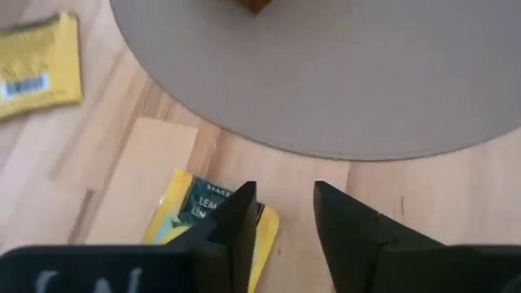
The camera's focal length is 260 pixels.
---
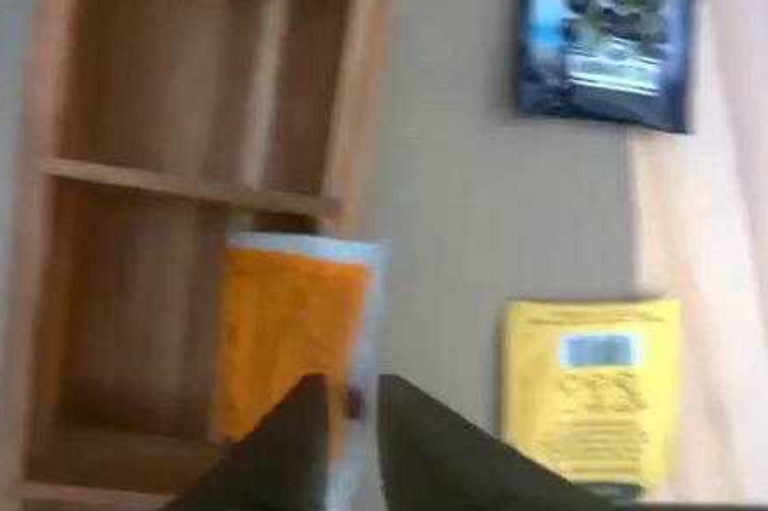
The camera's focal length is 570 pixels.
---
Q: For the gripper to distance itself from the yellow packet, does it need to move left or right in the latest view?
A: Left
